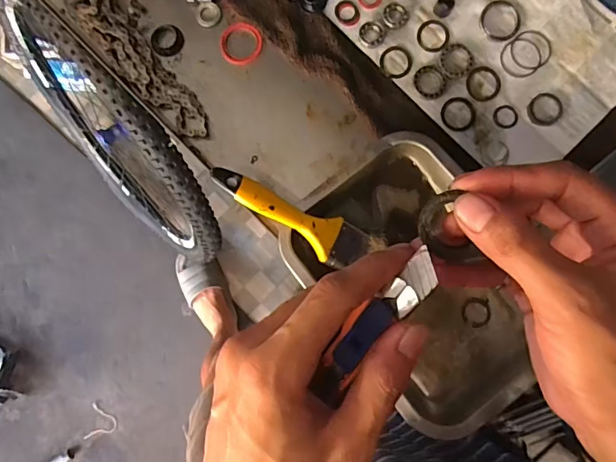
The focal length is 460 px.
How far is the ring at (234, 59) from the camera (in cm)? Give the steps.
Edges: (241, 21), (241, 66)
Actual size across the view ≈ 4.8 cm
Size in the image = 66 − 21 = 45 px
Depth = focal length × actual size ÷ size in the image = 460 × 4.8 ÷ 45 = 49.1 cm
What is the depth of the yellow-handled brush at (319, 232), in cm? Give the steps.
Edges: (210, 172), (362, 257)
Actual size across the view ≈ 16.5 cm
Size in the image = √((362 − 210)² + (257 − 172)²) = 174 px
Depth = focal length × actual size ÷ size in the image = 460 × 16.5 ÷ 174 = 43.6 cm
